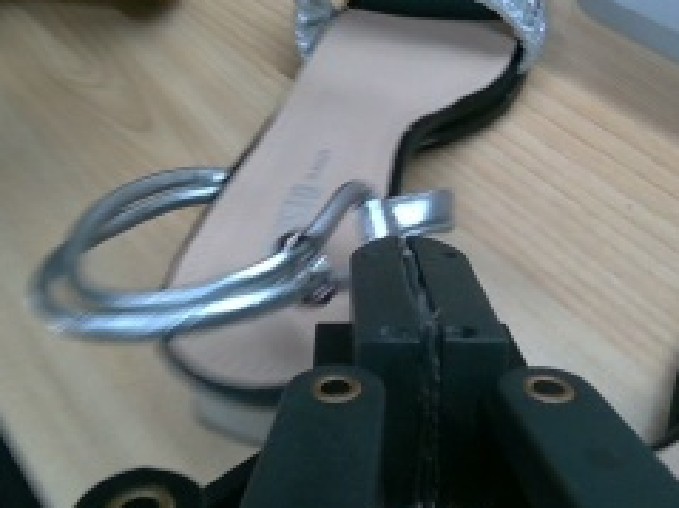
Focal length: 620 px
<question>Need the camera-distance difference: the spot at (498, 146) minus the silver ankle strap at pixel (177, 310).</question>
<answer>Looks like 123 millimeters.</answer>
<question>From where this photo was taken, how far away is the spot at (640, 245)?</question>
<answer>Estimated at 209 millimeters.</answer>
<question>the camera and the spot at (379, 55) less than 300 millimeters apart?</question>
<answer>Yes</answer>
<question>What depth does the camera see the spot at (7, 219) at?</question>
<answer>That's 234 millimeters.</answer>
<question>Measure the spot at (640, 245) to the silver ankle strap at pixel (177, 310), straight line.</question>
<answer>roughly 164 millimeters</answer>
